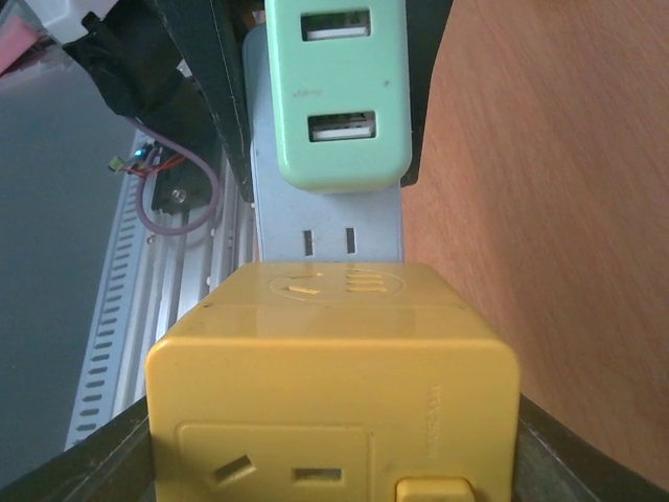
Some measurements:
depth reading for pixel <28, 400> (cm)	35.4
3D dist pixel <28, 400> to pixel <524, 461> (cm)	42.3
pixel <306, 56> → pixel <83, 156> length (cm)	53.5
